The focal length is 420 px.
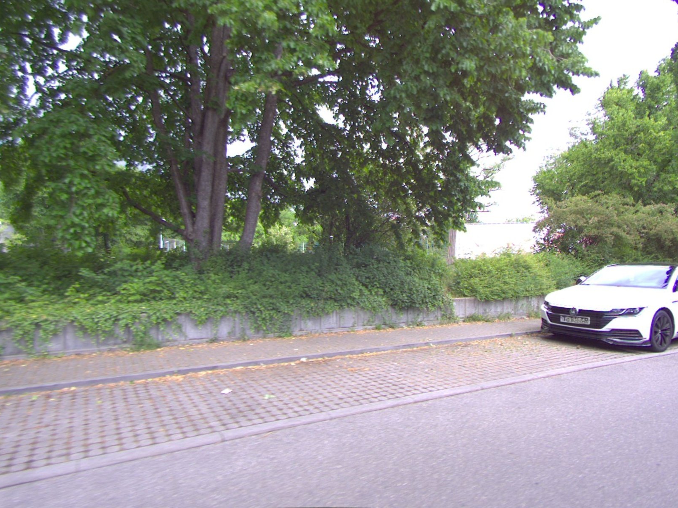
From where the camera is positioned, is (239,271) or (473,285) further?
(473,285)

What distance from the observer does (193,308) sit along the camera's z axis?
6630mm

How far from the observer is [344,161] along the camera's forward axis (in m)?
11.0

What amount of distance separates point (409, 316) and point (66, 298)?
6.20m

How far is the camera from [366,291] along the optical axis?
334 inches

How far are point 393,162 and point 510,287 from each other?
4332 mm

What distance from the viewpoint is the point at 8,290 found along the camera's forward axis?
5972mm

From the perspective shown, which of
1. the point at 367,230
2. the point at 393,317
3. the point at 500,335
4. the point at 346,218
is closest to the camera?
the point at 500,335

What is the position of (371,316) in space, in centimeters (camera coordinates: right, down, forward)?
(65, 120, 835)

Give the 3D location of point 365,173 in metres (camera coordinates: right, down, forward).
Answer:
(0.75, -2.19, 11.84)

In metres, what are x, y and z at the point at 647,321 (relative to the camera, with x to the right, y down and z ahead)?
(4.98, 1.05, 6.88)

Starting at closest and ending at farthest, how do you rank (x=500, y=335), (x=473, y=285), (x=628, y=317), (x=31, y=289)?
(x=31, y=289) → (x=628, y=317) → (x=500, y=335) → (x=473, y=285)

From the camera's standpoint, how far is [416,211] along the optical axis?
1238 centimetres

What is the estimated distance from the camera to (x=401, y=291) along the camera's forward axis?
28.3ft

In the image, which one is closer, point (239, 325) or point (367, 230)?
point (239, 325)

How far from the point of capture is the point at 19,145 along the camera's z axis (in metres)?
9.82

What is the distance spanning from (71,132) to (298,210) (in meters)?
7.57

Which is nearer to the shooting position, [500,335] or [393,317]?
[500,335]

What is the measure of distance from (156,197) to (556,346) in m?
11.4

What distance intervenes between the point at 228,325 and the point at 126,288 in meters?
1.71

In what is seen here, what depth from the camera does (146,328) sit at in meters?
6.23

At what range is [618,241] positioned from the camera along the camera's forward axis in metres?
14.1

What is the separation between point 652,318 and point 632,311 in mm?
381
